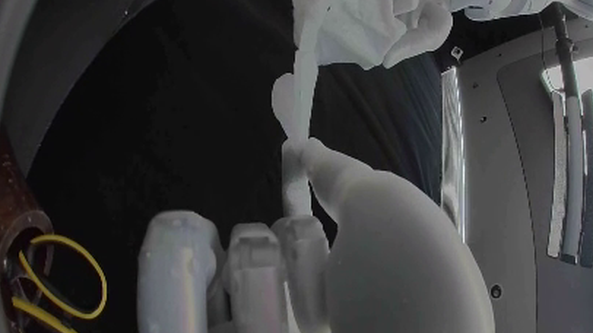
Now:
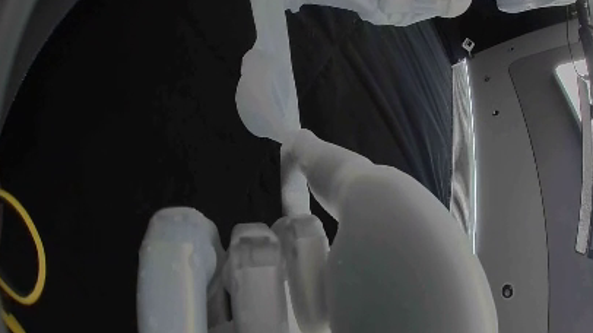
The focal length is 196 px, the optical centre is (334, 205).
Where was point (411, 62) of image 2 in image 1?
[399, 75]
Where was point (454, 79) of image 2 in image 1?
[444, 87]
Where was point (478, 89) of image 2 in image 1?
[466, 96]
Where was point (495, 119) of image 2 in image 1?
[483, 125]
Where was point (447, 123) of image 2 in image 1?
[436, 131]
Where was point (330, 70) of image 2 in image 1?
[321, 92]
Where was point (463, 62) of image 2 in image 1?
[452, 69]
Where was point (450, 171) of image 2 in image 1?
[440, 178]
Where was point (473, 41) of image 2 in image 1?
[462, 49]
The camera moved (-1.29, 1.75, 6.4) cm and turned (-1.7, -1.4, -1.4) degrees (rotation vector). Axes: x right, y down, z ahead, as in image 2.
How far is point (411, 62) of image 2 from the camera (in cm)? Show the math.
In image 1: (399, 75)
Lens distortion: too large to triangulate
Estimated depth ≈ 125.0 cm
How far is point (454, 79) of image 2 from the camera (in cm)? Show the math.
In image 1: (444, 87)
Lens distortion: too large to triangulate
Estimated depth ≈ 209.6 cm
